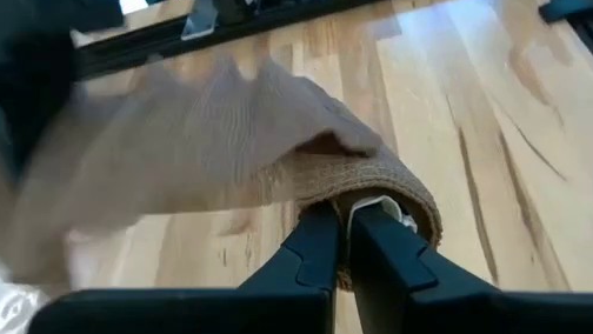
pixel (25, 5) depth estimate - 12.6 cm.
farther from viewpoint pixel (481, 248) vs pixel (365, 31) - Pixel (365, 31).
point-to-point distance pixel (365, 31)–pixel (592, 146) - 26.4 cm.
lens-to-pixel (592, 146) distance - 28.7 cm.
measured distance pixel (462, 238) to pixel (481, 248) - 1.4 cm.
